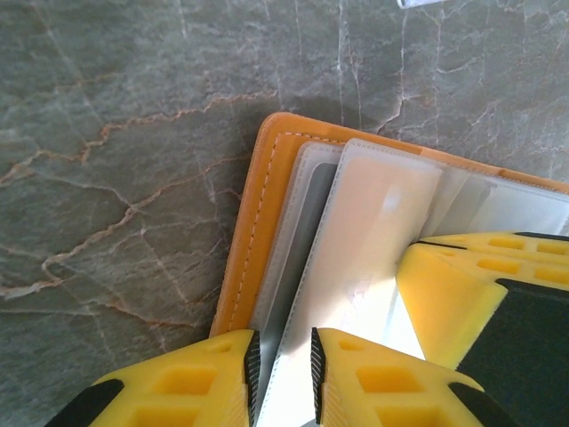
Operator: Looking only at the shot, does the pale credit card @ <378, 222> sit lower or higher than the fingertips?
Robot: The pale credit card @ <378, 222> is higher in the shot.
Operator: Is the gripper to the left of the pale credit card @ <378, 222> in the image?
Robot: yes
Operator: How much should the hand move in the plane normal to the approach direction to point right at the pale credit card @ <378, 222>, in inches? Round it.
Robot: The gripper should go 1 in to the right and 1 in up.
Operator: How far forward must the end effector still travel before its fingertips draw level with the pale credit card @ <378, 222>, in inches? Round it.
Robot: 1 in ahead.
